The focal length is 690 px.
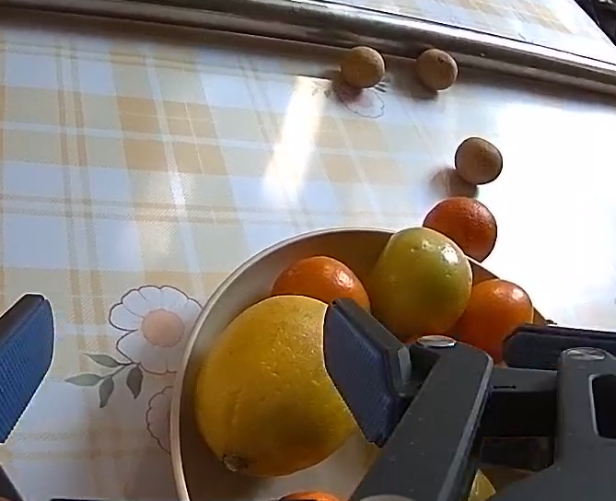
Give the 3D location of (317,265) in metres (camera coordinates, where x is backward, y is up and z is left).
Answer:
(-0.258, -0.006, -0.004)

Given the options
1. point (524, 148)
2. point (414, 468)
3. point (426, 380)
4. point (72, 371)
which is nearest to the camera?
point (414, 468)

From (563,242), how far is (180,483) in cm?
29.0

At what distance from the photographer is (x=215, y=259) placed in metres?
0.286

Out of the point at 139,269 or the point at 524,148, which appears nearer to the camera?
the point at 139,269

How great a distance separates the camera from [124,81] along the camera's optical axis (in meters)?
0.328

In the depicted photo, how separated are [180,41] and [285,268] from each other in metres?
0.172

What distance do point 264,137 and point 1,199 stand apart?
141 millimetres

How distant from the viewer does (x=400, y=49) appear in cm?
43.2

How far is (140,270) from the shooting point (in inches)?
10.51

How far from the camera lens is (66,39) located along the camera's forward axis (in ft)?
1.081

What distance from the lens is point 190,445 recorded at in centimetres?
20.6

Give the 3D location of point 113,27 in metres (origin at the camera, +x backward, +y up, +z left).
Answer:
(-0.350, 0.122, 0.105)

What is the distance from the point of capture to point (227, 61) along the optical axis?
0.373 m

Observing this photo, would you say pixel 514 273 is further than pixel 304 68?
No

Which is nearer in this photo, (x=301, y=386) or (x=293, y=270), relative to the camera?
(x=301, y=386)

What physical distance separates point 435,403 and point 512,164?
1.201 ft

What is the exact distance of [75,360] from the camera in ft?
0.759

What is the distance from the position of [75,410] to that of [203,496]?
0.056m

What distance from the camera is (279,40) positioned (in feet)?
1.329

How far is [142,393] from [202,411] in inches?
1.63

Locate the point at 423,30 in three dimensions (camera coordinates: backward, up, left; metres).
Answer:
(-0.433, 0.141, -0.079)

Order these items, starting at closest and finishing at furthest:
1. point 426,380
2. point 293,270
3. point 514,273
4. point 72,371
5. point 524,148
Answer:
point 426,380 → point 72,371 → point 293,270 → point 514,273 → point 524,148
